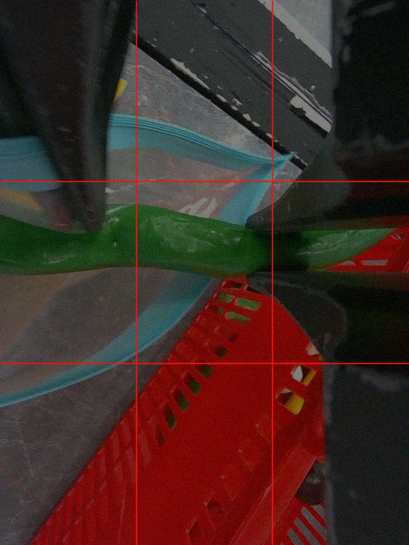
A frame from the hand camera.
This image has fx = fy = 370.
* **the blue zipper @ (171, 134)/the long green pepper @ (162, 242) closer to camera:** the long green pepper
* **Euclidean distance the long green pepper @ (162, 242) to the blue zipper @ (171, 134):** 5.3cm
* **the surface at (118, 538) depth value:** 23.9cm
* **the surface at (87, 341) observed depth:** 35.1cm
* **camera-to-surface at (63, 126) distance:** 6.9cm
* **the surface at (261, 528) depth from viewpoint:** 15.5cm
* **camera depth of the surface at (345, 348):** 4.0cm
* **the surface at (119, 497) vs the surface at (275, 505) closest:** the surface at (275, 505)
